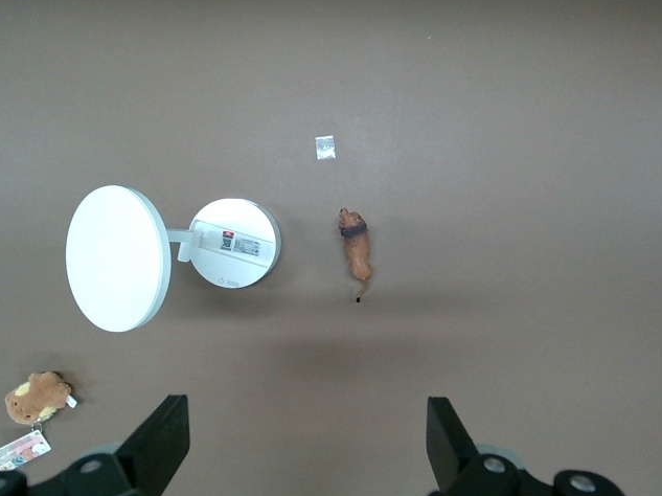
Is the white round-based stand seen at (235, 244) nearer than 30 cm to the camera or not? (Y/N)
N

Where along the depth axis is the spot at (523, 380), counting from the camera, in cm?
55.3 cm or so.

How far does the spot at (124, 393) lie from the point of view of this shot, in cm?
The spot at (124, 393) sits about 58.6 cm away.

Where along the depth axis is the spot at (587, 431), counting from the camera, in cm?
The camera is 55.4 cm from the spot at (587, 431).

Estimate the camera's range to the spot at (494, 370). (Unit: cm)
The camera is 55.4 cm from the spot at (494, 370).

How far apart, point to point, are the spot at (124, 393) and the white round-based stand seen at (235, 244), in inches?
They're about 11.2 in apart.

